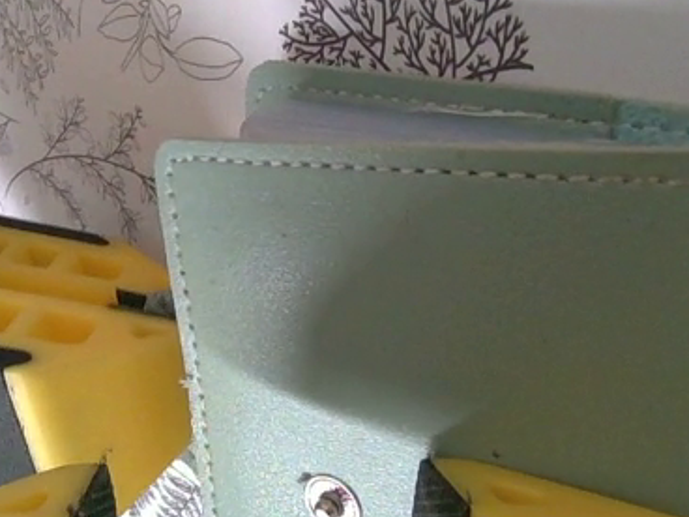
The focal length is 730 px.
Depth estimate for the point at (399, 486), please.
9.9 centimeters
What depth would a depth sensor at the camera report for the point at (369, 259)?
8.9 centimeters
Which is farther out, the point at (133, 77) or the snap near (326, 504)?
The point at (133, 77)
